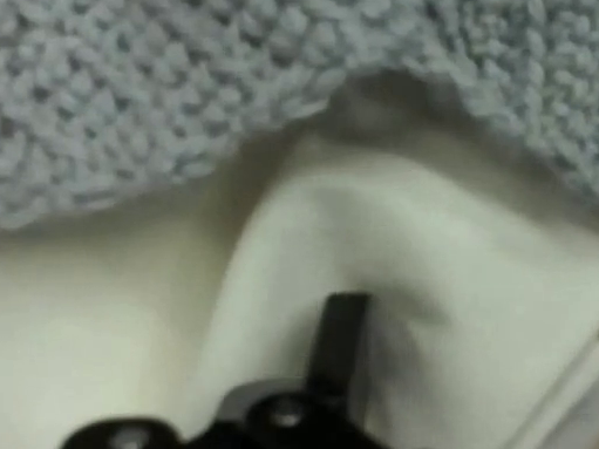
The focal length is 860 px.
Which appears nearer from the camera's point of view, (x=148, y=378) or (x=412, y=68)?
(x=412, y=68)

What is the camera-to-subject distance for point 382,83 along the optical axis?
15.4 cm

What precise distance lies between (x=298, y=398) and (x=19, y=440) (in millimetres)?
71

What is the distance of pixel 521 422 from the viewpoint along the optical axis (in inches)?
5.94

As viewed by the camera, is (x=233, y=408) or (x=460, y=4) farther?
(x=460, y=4)

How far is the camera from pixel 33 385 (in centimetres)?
16.6

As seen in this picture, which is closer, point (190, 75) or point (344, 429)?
point (344, 429)

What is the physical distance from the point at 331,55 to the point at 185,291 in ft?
0.18

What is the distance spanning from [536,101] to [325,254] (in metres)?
0.05

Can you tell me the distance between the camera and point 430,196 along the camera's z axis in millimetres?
152

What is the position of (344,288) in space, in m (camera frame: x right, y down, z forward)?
(0.008, 0.012, 0.155)

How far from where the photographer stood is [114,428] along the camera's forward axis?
110 millimetres

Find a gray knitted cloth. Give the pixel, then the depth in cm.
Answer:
[263, 24], 14.7 cm

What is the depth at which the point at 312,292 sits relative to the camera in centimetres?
15.5

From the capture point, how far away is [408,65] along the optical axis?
143mm

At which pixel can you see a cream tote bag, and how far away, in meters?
[40,376], 0.166 meters

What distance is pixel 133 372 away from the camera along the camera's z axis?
0.17 metres

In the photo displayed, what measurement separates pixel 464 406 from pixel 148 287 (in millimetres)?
63

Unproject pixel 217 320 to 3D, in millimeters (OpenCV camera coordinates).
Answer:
(-14, 17, 158)
